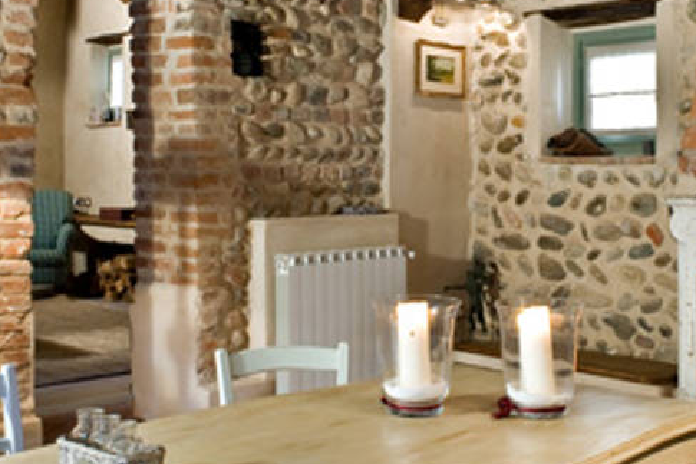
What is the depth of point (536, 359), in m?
2.250
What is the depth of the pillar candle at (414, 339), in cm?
224.6
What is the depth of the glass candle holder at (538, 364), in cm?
226.0
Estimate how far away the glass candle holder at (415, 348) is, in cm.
225.2
